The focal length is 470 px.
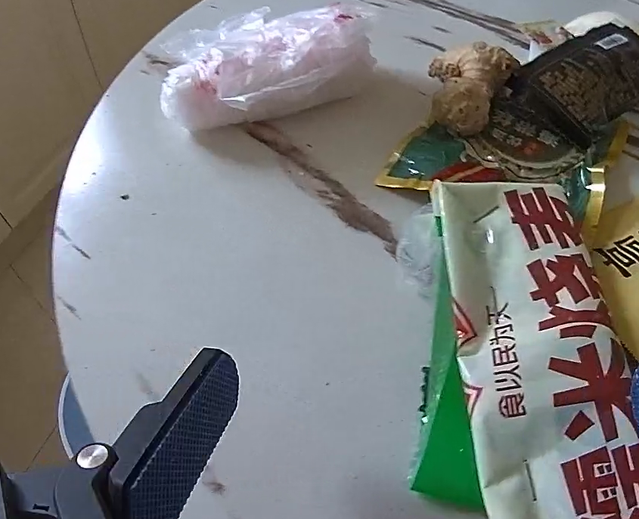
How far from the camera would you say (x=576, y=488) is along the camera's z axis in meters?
0.112

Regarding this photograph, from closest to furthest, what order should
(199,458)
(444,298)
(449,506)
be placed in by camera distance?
1. (199,458)
2. (449,506)
3. (444,298)

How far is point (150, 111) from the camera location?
25.8cm

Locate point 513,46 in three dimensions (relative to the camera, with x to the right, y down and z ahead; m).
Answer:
(0.120, -0.137, 0.266)

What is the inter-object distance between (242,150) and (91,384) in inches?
5.05

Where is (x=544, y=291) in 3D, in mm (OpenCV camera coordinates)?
(72, 12, 144)

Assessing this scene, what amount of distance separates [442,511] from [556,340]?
6.5cm

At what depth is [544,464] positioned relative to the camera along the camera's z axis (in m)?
0.119

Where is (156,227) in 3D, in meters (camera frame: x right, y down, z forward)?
(-0.074, -0.013, 0.207)

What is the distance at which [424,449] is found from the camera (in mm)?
137

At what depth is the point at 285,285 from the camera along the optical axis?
7.19 inches

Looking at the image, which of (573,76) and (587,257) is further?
(573,76)

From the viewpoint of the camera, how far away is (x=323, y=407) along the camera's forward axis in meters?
0.155

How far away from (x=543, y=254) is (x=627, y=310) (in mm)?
38

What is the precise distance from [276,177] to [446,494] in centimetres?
14.9

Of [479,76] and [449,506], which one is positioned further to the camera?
[479,76]

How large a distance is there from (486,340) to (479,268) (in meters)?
0.027

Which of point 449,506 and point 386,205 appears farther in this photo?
point 386,205

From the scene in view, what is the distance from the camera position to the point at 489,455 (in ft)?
0.410

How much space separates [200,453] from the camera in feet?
0.321

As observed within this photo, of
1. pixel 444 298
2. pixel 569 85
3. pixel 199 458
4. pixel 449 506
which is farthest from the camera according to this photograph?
pixel 569 85

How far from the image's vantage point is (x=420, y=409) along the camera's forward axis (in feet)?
0.490

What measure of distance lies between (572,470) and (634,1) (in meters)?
0.404
